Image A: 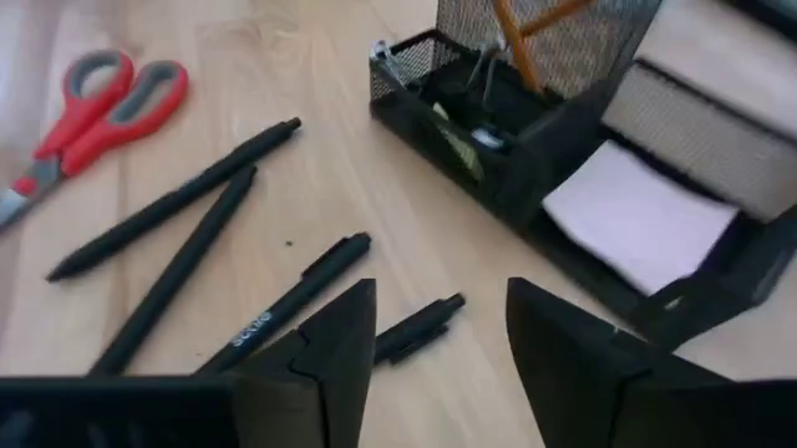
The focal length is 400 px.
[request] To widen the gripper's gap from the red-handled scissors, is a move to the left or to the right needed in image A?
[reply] Right
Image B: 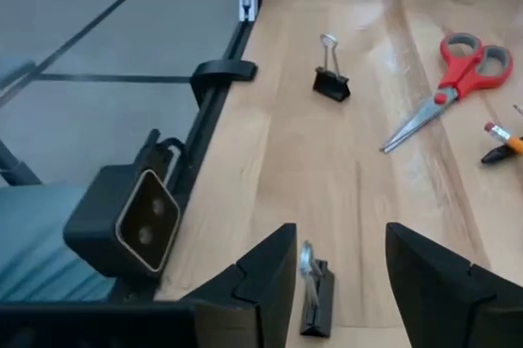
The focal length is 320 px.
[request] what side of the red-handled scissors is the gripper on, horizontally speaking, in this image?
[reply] Left
